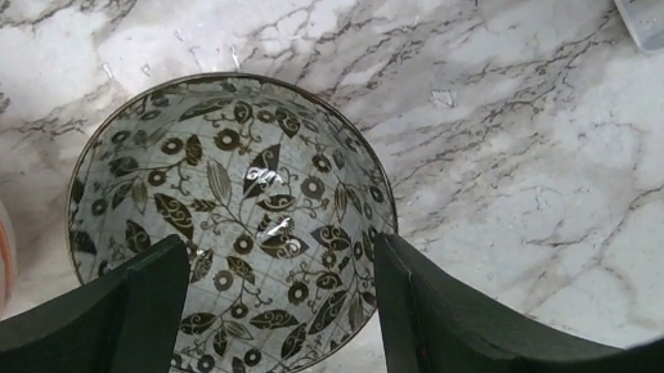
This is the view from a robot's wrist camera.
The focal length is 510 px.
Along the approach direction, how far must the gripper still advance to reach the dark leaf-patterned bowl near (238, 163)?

5.3 centimeters from the fingertips.

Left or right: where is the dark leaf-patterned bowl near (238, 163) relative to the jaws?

From what I can see, left.

